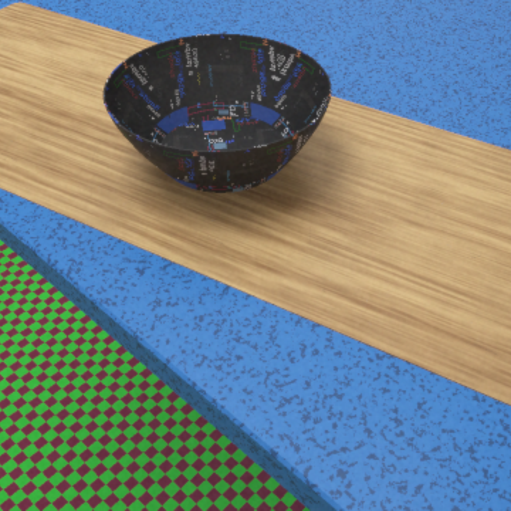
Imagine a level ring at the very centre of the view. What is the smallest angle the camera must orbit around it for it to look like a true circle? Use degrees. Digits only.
45
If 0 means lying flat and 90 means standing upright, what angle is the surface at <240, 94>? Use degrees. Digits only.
57
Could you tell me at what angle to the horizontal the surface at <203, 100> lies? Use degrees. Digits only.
56
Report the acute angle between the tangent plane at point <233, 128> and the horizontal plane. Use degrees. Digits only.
0
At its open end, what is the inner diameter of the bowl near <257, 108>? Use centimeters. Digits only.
16.1
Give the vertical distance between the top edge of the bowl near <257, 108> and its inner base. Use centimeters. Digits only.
5.6
